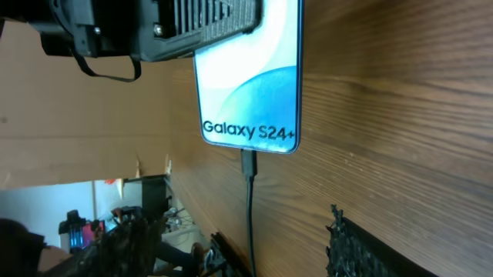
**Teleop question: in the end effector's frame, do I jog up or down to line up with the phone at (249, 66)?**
up

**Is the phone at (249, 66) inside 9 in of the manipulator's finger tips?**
yes

